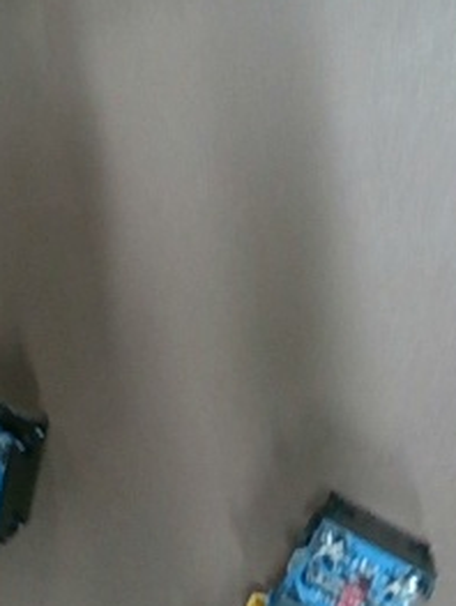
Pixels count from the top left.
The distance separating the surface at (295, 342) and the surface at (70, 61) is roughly 4.0 in.
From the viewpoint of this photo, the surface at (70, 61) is 10.1 in away.
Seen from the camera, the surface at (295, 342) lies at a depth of 9.9 in.
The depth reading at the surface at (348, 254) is 9.7 in.
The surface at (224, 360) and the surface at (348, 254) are 1.8 in apart.
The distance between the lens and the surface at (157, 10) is 9.9 in.
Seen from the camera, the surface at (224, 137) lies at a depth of 9.8 in.
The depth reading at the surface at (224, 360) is 10.0 in.
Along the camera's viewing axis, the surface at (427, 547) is 9.7 in out.
